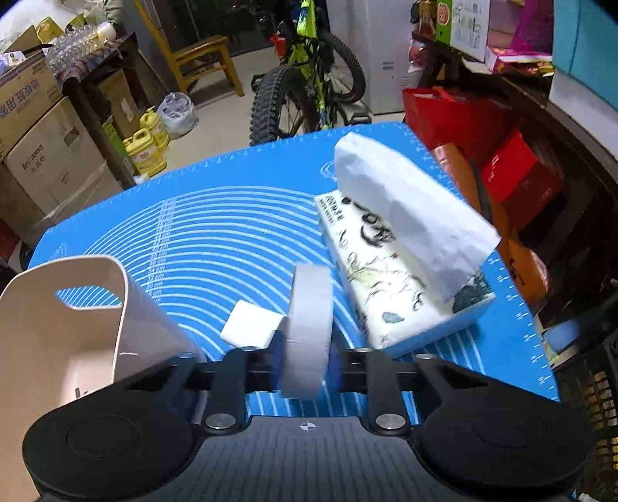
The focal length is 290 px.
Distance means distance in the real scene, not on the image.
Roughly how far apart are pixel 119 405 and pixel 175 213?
320 mm

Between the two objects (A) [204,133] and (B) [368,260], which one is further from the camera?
(A) [204,133]

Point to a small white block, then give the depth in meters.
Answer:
[251,324], 0.212 meters

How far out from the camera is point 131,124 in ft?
3.768

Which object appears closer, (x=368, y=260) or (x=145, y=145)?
(x=368, y=260)

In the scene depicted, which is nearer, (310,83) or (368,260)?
(368,260)

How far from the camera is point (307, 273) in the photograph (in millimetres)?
137

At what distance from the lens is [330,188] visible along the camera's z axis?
310 mm

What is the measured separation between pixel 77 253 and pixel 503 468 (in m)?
0.495

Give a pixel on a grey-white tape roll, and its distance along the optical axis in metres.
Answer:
[309,324], 0.123 metres

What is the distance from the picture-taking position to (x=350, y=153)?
0.598ft

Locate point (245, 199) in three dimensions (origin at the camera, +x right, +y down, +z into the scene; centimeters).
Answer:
(-7.3, -8.2, 32.1)

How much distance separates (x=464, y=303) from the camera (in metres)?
0.160

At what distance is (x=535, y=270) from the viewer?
0.487 meters

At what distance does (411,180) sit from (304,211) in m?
0.162

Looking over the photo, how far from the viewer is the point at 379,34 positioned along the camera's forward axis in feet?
2.834

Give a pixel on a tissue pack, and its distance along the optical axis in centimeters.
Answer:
(386, 270), 17.9 centimeters

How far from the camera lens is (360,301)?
17.8 cm

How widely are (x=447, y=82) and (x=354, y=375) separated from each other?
1.139m

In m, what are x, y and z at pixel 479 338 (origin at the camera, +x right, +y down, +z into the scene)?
(0.136, 0.054, 0.196)
